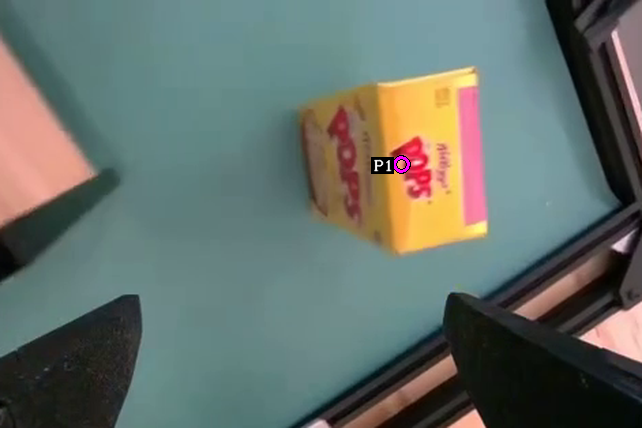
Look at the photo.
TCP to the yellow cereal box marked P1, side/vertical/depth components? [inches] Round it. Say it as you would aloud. two inches to the right; one inch up; three inches forward
